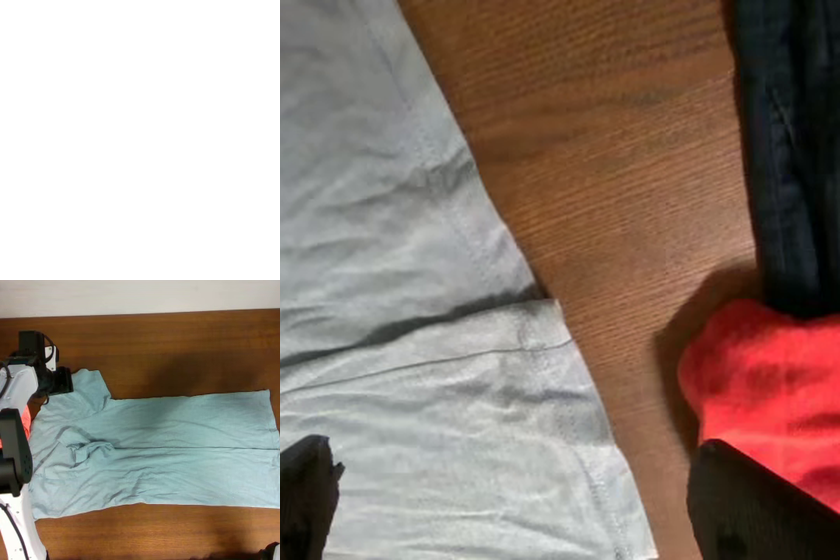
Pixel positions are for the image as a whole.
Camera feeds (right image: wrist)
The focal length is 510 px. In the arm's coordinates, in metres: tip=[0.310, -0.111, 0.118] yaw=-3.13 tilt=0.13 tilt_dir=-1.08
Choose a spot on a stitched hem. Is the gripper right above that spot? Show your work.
Stitched hem: at (556, 318)
Where the gripper would land: (532, 269)
Offset right in the image ≈ 0.011 m
Offset up in the image ≈ -0.022 m
Image right, in the arm's axes = (cos(yaw), sin(yaw)) = (cos(-3.13), sin(-3.13)) = (-1.000, -0.012)
Image up, in the arm's axes = (-sin(yaw), cos(yaw)) = (0.012, -1.000)
Move = offset right × image right + offset up × image up = 0.011 × (-1.000, -0.012) + (-0.022) × (0.012, -1.000) = (-0.011, 0.022) m
Goal = tip + move = (0.310, -0.111) + (-0.011, 0.022) = (0.299, -0.089) m
Distance to move = √((-0.011)² + 0.022²) = 0.025 m
Lined up (within 0.02 m)? 0.025 ≥ 0.02, so no
